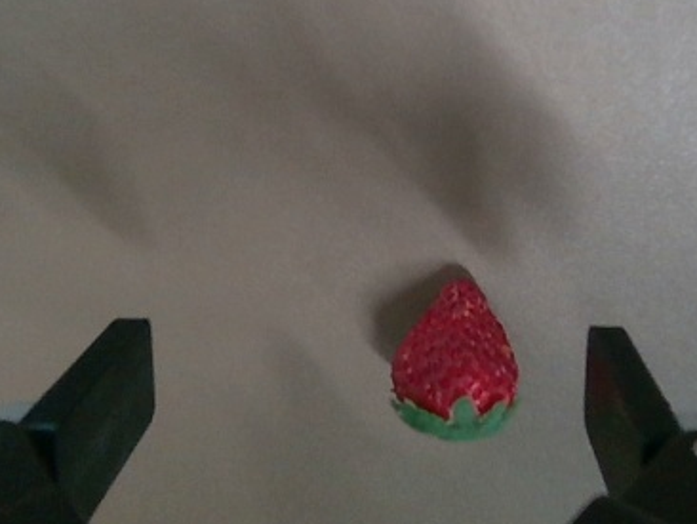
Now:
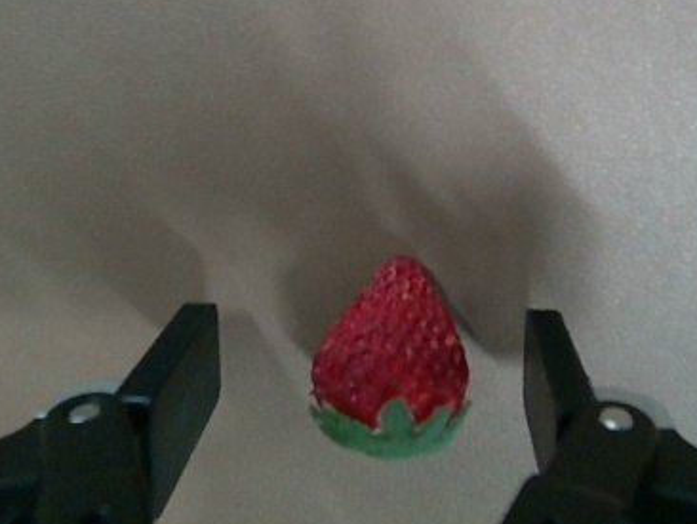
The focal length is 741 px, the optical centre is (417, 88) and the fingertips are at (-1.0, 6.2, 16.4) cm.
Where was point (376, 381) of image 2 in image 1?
[448, 384]
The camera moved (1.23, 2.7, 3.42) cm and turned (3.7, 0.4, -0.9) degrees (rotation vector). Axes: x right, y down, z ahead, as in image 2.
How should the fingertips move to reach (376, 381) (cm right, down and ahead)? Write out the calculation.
In image 1: (448, 384)
Lens distortion: small
With the camera's turn undone = (448, 384) rotated by (-3.7, -0.4, 0.9) degrees = (438, 441)
Shift in x = 438 − 376 = 62 px
Pixels from centre = 438 − 417 = 21 px
Depth = (focal length × move right − pixels from centre × move ahead) ÷ shift = (741 × 1.23 − 21 × 3.42) ÷ 62 = (911.43 − 71.82) ÷ 62 = 839.61 ÷ 62 = 13.5 cm
Right of the camera = (x − centre x) × depth ÷ focal length = (376 − 417) × 13.5 ÷ 741 = -0.7 cm
Down from the camera = (y − centre y) × depth ÷ focal length = (381 − 88) × 13.5 ÷ 741 = 5.3 cm
Offset = (right, down, depth) − fingertips = (-0.7, 5.3, 13.5) − (-1.0, 6.2, 16.4) = (0.3, -0.9, -2.9) cm
Is that point where the fingertips would close? maybe
